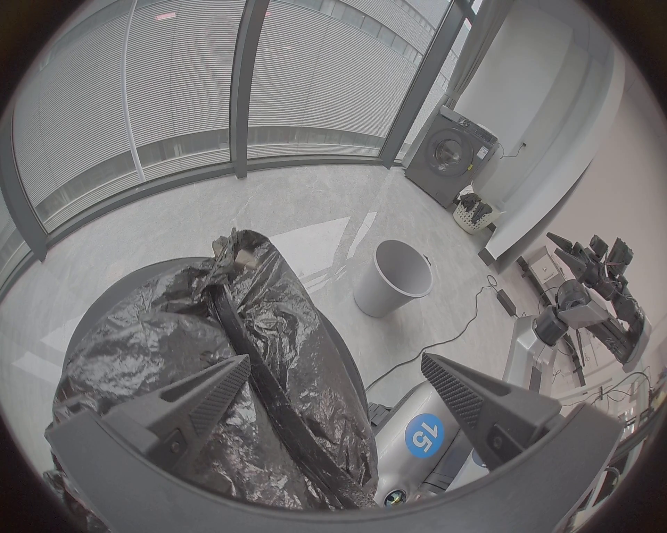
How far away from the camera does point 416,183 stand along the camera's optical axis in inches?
67.62

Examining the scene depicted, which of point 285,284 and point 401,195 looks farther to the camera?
point 401,195

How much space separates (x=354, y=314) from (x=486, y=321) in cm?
88.3

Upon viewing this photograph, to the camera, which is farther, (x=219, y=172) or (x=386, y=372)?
(x=219, y=172)

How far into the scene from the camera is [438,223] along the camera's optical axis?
135.6cm

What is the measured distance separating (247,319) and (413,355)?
0.708 m

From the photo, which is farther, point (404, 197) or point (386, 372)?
point (404, 197)

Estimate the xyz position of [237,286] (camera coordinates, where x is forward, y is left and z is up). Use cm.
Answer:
(14.1, 8.2, -1.6)

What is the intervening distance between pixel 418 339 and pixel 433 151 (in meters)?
1.717

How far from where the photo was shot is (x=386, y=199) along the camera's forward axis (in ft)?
4.285

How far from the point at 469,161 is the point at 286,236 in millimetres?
1671

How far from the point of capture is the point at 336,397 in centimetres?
11.4

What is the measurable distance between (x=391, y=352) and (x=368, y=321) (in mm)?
148

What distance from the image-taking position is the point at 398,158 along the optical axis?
6.117ft

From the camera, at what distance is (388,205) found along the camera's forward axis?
124.8 centimetres

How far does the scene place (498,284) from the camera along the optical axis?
1.149m

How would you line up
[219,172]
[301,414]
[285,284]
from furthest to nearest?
[219,172] → [285,284] → [301,414]

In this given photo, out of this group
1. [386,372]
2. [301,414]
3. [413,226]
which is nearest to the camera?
[301,414]

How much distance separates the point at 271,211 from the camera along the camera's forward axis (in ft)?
2.896

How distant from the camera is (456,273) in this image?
1.032 m

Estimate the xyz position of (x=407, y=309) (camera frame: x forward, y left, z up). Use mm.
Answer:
(759, -328, -186)

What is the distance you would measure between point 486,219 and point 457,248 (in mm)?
508

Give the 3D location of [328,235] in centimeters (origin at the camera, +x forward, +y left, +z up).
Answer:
(88.4, 2.7, 15.8)
